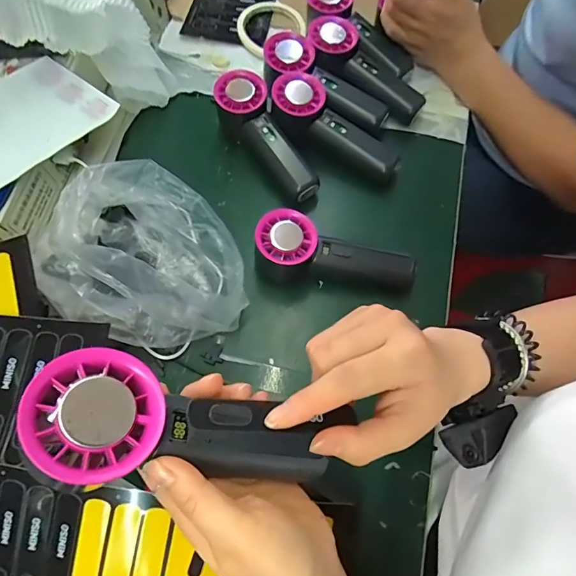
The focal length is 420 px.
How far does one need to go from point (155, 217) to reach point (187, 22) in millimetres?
330

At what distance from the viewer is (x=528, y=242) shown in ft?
2.312

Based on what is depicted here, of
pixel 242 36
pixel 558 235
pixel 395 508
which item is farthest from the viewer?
pixel 558 235

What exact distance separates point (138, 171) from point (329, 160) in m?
0.210

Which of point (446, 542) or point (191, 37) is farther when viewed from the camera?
point (191, 37)

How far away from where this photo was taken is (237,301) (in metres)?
0.387

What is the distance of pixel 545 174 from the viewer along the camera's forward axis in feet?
1.550

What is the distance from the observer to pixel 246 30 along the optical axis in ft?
1.808

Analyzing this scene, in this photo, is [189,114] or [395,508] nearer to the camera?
[395,508]

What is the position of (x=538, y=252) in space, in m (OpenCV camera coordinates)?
(0.436, -0.061, 0.724)

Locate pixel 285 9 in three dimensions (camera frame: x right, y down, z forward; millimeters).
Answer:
(-3, -370, 569)

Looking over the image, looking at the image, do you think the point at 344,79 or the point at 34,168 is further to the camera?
the point at 344,79

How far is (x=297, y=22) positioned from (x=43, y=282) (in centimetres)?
45.9

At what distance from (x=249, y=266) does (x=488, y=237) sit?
1.536 feet

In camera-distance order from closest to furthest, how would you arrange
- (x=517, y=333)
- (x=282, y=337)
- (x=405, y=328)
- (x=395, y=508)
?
(x=405, y=328) → (x=517, y=333) → (x=395, y=508) → (x=282, y=337)

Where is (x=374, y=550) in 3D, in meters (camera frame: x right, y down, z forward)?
(0.071, 0.216, 0.333)

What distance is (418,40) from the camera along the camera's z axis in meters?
0.490

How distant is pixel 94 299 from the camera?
0.357 meters

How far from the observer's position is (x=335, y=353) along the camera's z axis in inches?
8.34

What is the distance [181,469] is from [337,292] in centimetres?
27.2

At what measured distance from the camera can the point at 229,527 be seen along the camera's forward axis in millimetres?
182

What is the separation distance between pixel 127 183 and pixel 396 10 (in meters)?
0.354

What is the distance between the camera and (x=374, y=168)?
456mm
